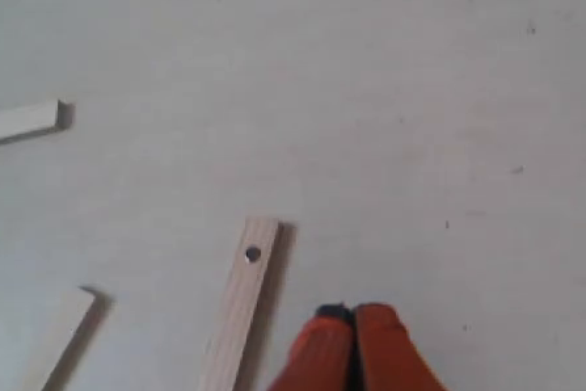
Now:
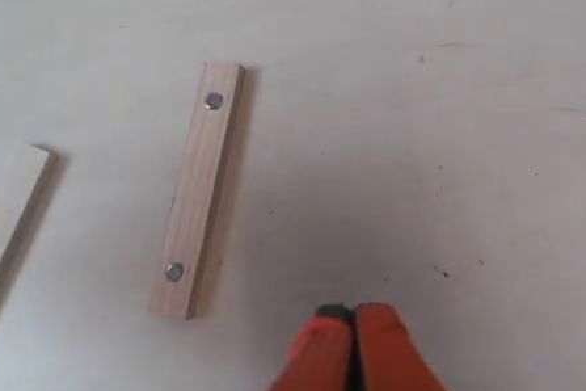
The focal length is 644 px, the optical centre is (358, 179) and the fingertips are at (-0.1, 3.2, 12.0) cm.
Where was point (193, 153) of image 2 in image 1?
[231, 301]
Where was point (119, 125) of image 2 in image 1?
[163, 272]
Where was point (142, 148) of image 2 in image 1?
[182, 295]
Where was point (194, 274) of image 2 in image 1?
out of view
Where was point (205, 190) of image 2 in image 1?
[239, 338]
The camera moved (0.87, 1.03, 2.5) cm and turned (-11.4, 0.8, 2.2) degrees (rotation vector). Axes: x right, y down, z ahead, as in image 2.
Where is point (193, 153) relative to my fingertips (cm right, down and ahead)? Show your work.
Match in image 1: (231, 301)
Lens distortion: small
With the camera's turn undone = (231, 301) rotated by (11.4, -0.8, -2.2) degrees = (226, 176)
Disparity in x = 226 − 193 = 33 px
Pixels from centre = 226 − 358 = -132 px
Depth = (focal length × move right − pixels from centre × move ahead) ÷ disparity = (644 × 0.87 − (-132) × 2.5) ÷ 33 = (560.28 − (-330)) ÷ 33 = 890.28 ÷ 33 = 27.0 cm
Right of the camera = (x − centre x) × depth ÷ focal length = (193 − 358) × 27.0 ÷ 644 = -6.9 cm
Down from the camera = (y − centre y) × depth ÷ focal length = (153 − 179) × 27.0 ÷ 644 = -1.1 cm
Offset = (right, down, depth) − fingertips = (-6.9, -1.1, 27.0) − (-0.1, 3.2, 12.0) = (-6.8, -4.3, 15.0) cm
Between the fingers? no
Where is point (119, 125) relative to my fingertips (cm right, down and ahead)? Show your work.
Match in image 1: (163, 272)
Lens distortion: small
With the camera's turn undone = (163, 272) rotated by (11.4, -0.8, -2.2) degrees = (156, 151)
Disparity in x = 156 − 119 = 37 px
Pixels from centre = 156 − 358 = -202 px
Depth = (focal length × move right − pixels from centre × move ahead) ÷ disparity = (644 × 0.87 − (-202) × 2.5) ÷ 37 = (560.28 − (-505)) ÷ 37 = 1065.28 ÷ 37 = 28.8 cm
Right of the camera = (x − centre x) × depth ÷ focal length = (119 − 358) × 28.8 ÷ 644 = -10.7 cm
Down from the camera = (y − centre y) × depth ÷ focal length = (125 − 179) × 28.8 ÷ 644 = -2.4 cm
Offset = (right, down, depth) − fingertips = (-10.7, -2.4, 28.8) − (-0.1, 3.2, 12.0) = (-10.6, -5.6, 16.8) cm
Between the fingers? no
